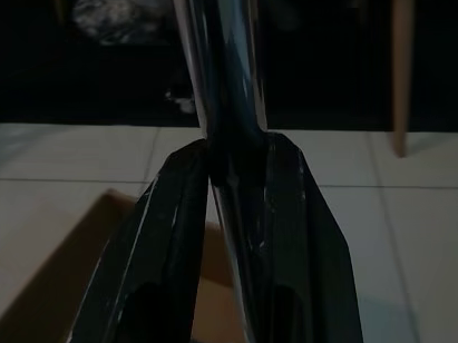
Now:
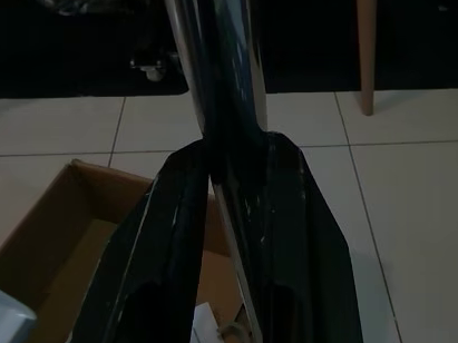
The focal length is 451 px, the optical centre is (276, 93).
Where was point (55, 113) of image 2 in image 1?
[91, 140]
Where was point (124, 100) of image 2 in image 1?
[158, 131]
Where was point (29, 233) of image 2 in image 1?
[62, 261]
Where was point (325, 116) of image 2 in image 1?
[357, 156]
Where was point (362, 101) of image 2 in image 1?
[395, 143]
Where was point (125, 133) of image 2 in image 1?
[157, 163]
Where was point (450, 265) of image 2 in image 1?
out of view
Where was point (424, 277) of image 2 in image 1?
[456, 332]
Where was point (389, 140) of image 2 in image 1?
[421, 184]
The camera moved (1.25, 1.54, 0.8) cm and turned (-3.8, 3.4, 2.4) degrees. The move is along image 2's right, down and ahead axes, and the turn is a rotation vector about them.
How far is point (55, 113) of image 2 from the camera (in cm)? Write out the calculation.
Match in image 1: (91, 140)
Lens distortion: small
With the camera's turn undone = (91, 140) rotated by (3.8, -3.4, -2.4) degrees = (62, 119)
Parallax in x = 62 - 55 = 7 px, too small to triangulate
Estimated depth: about 103.5 cm
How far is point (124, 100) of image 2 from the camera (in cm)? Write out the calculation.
Match in image 1: (158, 131)
Lens distortion: small
With the camera's turn undone = (158, 131) rotated by (3.8, -3.4, -2.4) degrees = (131, 107)
Parallax in x = 131 - 124 = 7 px, too small to triangulate
Estimated depth: about 107.5 cm
